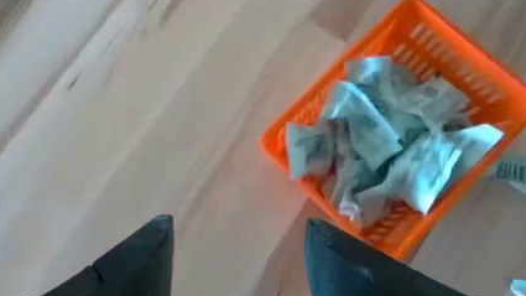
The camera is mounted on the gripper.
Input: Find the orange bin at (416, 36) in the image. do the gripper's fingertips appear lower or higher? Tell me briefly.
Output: The gripper's fingertips are lower in the image.
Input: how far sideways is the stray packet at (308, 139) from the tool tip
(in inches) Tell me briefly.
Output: Just about 2.1 inches right.
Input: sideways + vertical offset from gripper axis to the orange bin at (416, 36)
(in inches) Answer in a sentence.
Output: Shift 5.5 inches right and 1.9 inches up.
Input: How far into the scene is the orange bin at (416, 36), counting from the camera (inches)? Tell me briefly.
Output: Maybe 11.3 inches.
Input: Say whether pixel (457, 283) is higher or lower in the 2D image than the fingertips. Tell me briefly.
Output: Pixel (457, 283) is lower in the 2D image.
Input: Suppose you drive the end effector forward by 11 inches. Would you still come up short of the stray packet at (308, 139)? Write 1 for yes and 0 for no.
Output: 0
